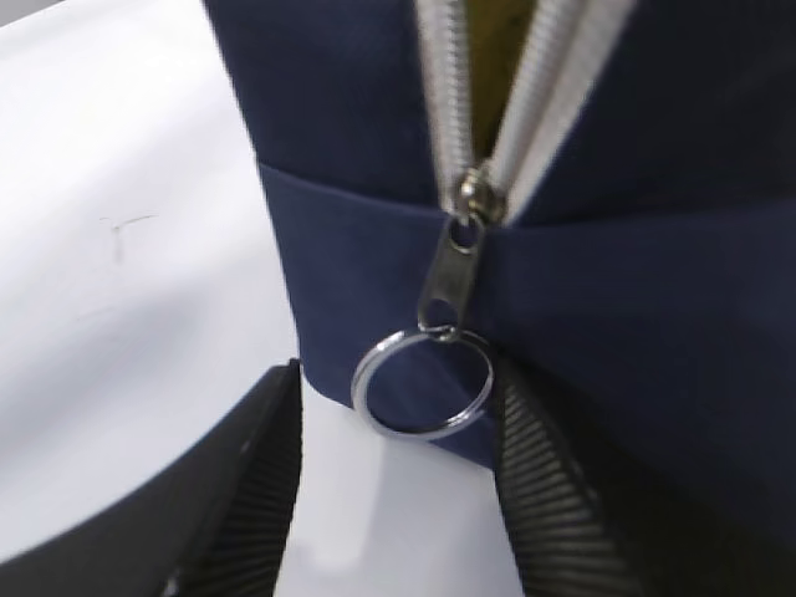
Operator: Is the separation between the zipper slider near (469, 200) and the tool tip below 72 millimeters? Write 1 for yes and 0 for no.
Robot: 1
